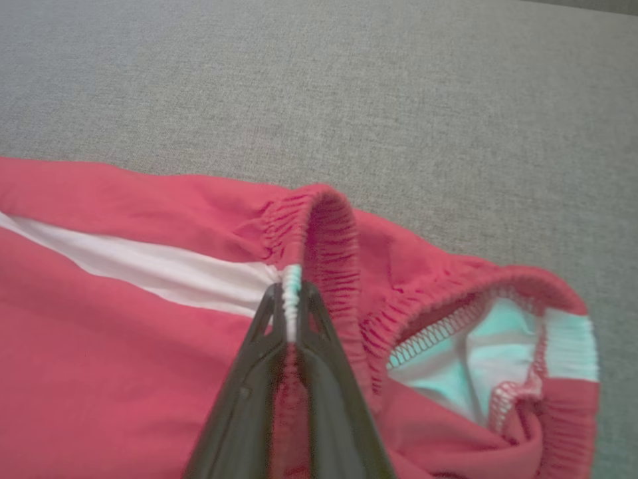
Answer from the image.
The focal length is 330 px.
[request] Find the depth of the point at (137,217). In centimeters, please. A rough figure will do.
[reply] 13 cm
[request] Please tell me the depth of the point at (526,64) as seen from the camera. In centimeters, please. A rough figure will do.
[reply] 20 cm
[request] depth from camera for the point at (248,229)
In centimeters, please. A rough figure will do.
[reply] 13 cm
